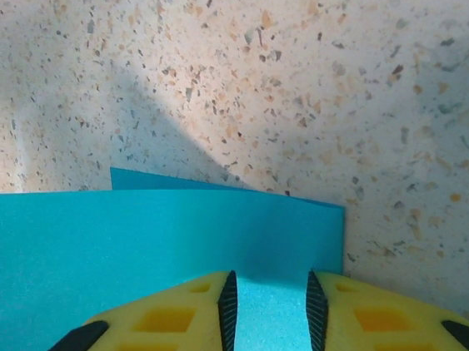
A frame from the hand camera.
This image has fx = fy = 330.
In the plane perpendicular to the gripper's axis, the tool must move to align with the thin teal-blue paper sheet @ (248, 237) by 0.007 m left and 0.010 m up.
